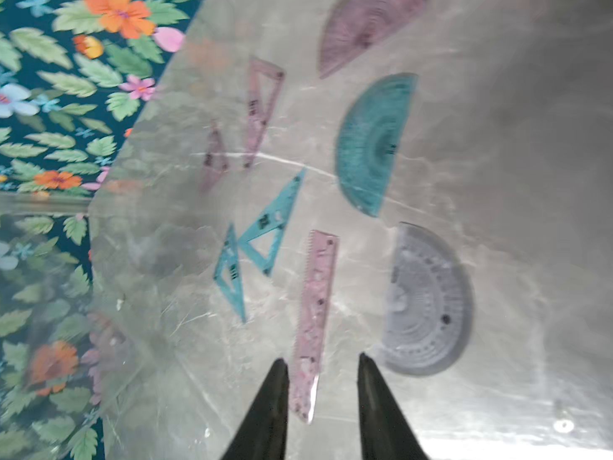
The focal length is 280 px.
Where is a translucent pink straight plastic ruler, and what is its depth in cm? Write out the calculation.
Position in the image: (306, 365)
Edges: (299, 415), (325, 233)
Size in pixels = √((325 − 299)² + (415 − 233)²) = 184 px
True size ≈ 16.2 cm
Depth = focal length × true size / size in pixels = 280 × 16.2 / 184 = 24.7 cm
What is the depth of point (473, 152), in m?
0.18
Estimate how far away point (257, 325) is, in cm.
30.7
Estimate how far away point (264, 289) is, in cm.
30.3
